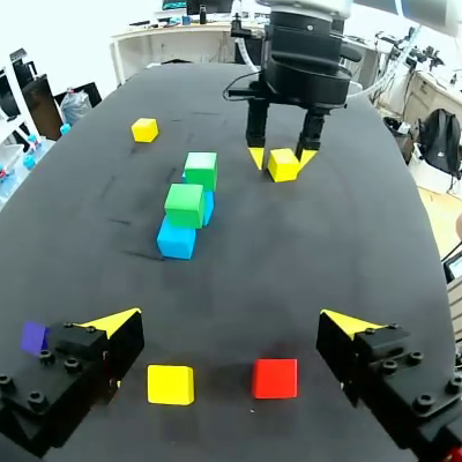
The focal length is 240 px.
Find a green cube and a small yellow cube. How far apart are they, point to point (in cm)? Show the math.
Green cube: pixel (186, 199), depth ≈ 20.8 cm
Small yellow cube: pixel (144, 129), depth ≈ 34.5 cm
Offset across the image ≈ 15.8 cm
Depth offset = 34.5 - 20.8 = 13.7 cm
Straight-line distance = √(offset across the image² + depth offset²) = √(15.8² + 13.7²) = 20.9 cm
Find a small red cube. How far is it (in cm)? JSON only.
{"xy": [276, 375], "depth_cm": 14.7}
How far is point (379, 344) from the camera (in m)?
0.062
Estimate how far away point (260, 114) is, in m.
0.250
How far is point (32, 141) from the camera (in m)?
1.002
